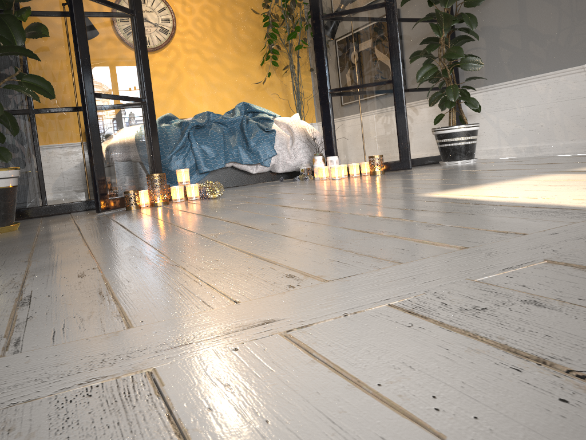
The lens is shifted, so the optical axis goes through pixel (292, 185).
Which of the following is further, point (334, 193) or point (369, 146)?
point (369, 146)

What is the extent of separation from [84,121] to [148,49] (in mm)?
3397

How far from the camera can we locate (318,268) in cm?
94

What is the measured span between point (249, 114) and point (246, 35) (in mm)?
2169

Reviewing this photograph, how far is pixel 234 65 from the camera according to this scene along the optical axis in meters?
6.35

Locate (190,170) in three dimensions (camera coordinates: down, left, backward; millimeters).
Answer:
(-113, 779, -3838)

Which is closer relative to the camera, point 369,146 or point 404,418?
point 404,418

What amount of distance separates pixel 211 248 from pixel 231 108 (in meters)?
5.20

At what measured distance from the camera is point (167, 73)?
19.7ft

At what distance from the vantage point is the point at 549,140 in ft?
12.2

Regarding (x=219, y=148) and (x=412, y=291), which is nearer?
(x=412, y=291)

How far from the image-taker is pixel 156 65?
19.5 feet

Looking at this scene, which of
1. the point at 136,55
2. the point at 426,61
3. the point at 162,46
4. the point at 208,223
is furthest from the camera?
the point at 162,46

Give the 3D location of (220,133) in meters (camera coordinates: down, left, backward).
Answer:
(-0.41, 0.58, -4.03)

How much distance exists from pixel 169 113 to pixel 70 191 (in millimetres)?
1372

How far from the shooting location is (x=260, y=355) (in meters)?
0.56

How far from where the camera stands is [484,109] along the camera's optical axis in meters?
4.22

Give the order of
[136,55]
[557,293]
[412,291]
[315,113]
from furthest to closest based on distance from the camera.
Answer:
[315,113] > [136,55] > [412,291] > [557,293]

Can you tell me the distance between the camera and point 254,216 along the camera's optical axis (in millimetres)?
1904

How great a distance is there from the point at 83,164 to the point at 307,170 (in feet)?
5.43

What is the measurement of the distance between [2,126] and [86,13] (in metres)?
0.84

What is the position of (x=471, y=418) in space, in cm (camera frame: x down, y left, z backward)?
(18, -14, -39)

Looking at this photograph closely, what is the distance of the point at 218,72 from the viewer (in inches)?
247
